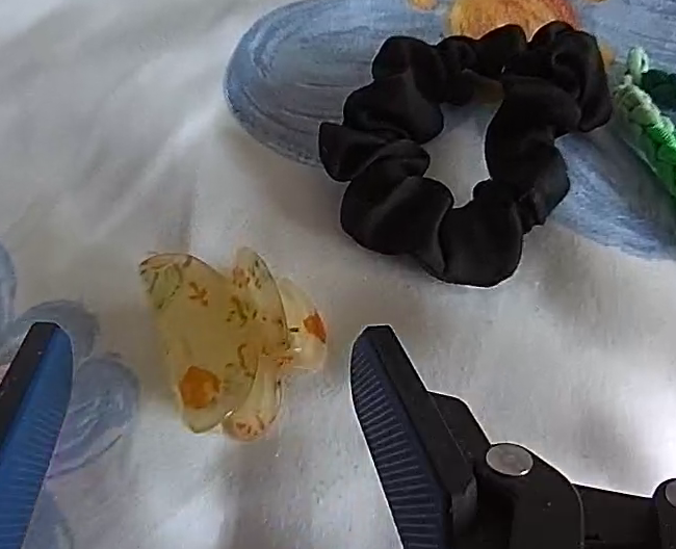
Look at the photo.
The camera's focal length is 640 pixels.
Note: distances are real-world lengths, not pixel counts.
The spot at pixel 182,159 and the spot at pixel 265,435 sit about 3.0 inches from each other.
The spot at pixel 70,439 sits 5.5 inches from the camera.
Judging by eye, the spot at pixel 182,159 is 6.5 inches from the camera.
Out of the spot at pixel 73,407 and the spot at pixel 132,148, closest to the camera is the spot at pixel 73,407.
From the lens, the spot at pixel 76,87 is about 7.1 inches away.
